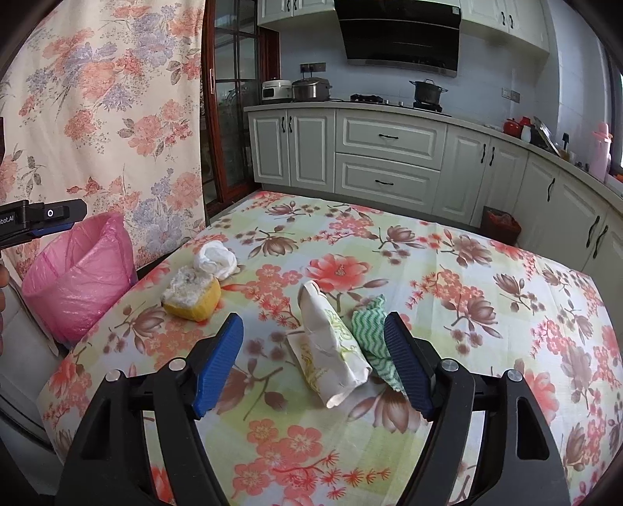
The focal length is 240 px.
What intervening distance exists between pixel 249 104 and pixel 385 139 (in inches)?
53.77

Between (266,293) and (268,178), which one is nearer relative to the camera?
(266,293)

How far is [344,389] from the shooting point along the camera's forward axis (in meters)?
0.15

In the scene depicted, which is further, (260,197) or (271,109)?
(271,109)

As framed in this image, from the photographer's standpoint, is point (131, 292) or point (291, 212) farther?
point (291, 212)

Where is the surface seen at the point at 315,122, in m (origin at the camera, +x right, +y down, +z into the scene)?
(0.018, -0.948, 1.506)

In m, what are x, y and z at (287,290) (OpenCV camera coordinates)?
(-0.029, 0.039, 0.275)

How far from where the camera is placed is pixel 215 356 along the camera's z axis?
0.08m

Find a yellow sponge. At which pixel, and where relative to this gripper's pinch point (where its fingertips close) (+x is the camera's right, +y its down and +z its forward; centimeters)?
(193, 293), offset (-13.0, 0.3, 10.5)

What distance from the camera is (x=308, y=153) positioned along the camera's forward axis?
5.475 feet

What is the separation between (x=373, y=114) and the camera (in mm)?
1310

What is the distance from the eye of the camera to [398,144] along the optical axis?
1.35 m

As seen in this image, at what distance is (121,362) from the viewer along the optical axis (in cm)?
18.4

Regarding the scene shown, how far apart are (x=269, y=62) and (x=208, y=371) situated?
8.485ft

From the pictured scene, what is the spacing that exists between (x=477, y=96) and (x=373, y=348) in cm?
210.0

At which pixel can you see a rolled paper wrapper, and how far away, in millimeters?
(331,346), 163 millimeters

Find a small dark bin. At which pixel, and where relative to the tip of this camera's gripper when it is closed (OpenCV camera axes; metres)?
[500,224], offset (1.084, -0.230, 0.943)

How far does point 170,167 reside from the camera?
1.840 ft

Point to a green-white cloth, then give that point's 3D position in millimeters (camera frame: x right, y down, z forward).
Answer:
[375, 334], at (53, 65, 191)

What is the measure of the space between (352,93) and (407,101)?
47.1 cm

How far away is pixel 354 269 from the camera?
0.30 metres

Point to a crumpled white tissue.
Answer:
(214, 258)
